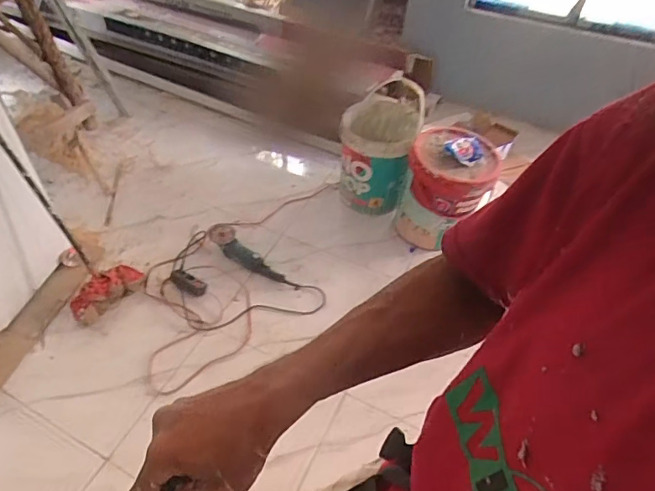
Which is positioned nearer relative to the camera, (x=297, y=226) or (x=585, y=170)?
(x=585, y=170)

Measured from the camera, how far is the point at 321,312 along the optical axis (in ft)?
5.761

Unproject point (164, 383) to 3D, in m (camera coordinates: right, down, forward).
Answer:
(-0.526, 0.445, 1.521)

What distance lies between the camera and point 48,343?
5.218ft

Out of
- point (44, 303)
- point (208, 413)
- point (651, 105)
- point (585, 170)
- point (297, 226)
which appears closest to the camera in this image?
point (651, 105)

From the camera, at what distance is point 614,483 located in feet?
0.706

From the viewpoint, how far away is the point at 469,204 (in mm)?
1788

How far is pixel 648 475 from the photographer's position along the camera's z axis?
0.202m

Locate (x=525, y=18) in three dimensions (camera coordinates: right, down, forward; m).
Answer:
(0.945, -1.095, 2.413)

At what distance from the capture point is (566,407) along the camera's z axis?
0.240 meters

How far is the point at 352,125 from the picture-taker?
1.970 metres

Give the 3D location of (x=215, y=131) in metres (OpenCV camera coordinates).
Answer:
(-0.642, -0.652, 2.708)

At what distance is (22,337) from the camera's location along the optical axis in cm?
158.5

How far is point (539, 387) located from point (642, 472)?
61 mm

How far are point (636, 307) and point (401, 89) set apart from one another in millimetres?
2323

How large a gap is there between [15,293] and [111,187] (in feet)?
2.507

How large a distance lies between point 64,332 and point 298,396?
5.068 feet

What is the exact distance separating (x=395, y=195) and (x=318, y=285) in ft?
1.788

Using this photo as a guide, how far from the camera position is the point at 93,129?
2.462m

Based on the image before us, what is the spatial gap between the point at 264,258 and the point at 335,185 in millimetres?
563

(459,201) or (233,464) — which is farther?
(459,201)

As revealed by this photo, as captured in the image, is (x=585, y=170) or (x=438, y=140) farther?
(x=438, y=140)

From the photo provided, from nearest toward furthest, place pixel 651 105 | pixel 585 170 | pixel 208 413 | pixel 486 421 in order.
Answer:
pixel 651 105 < pixel 585 170 < pixel 486 421 < pixel 208 413
